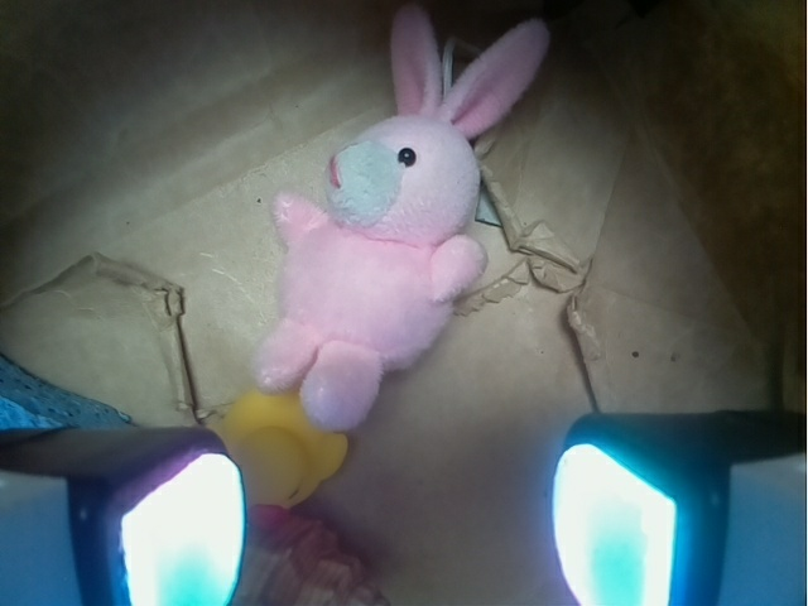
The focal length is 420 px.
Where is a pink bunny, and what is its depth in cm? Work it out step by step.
Location: (379, 264)
Edge pixels: (277, 391), (519, 25)
Size in the image = √((519 - 277)² + (391 - 25)²) = 439 px
Real size ≈ 10.1 cm
Depth = focal length · real size / size in the image = 420 · 10.1 / 439 = 9.7 cm
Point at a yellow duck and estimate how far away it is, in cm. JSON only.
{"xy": [289, 443], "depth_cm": 10.0}
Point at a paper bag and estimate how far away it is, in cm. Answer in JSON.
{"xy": [505, 417], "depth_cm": 12.1}
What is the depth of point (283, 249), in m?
0.119
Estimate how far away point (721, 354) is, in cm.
12.2
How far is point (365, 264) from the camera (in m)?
0.095
